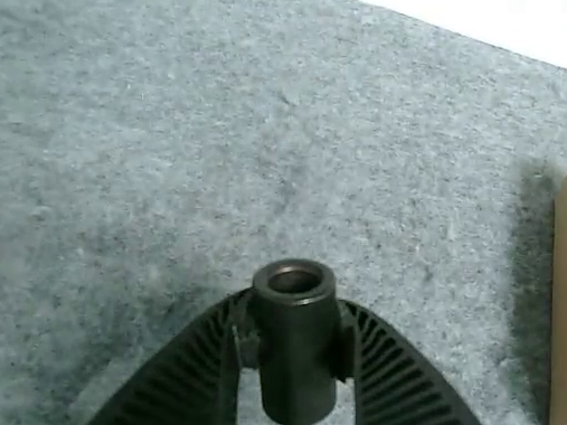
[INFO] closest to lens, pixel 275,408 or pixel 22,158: pixel 275,408
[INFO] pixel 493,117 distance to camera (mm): 332
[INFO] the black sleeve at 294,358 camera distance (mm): 115
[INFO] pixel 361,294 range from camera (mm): 226
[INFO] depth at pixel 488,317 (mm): 225
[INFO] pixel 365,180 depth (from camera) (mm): 277
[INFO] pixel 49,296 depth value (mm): 210
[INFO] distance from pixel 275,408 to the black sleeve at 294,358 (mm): 18
